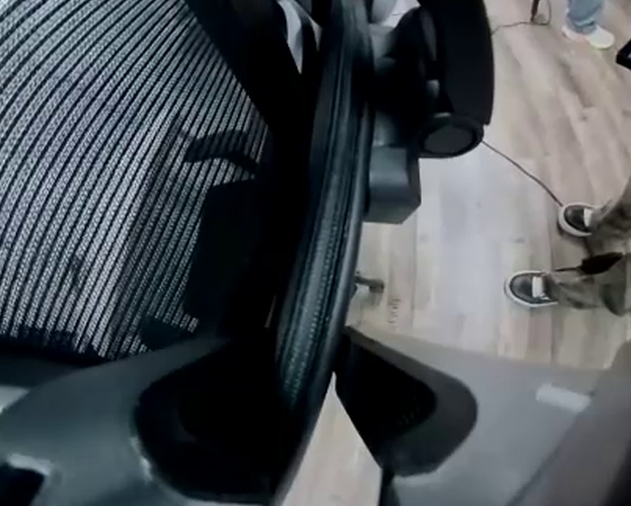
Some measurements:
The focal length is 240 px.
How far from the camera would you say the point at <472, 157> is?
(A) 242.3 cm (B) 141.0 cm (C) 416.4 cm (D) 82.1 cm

(D)

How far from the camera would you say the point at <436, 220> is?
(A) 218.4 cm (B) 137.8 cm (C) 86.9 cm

(C)

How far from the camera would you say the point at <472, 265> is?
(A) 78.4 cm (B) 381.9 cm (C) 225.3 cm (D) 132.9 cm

(A)

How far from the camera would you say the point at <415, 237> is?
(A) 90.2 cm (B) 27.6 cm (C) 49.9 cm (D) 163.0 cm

(A)

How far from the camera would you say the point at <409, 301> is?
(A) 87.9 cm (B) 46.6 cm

(A)

